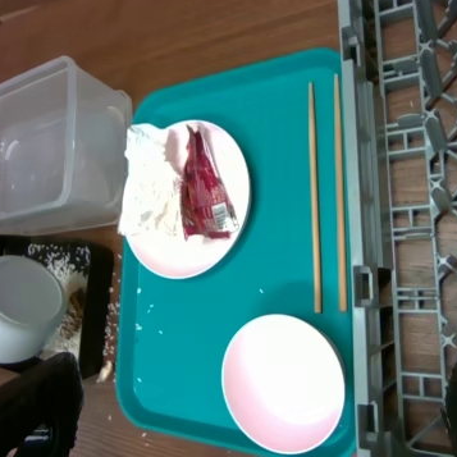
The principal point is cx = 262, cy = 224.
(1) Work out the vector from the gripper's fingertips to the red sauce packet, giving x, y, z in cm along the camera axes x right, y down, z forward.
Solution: (-6.0, -4.8, 36.8)
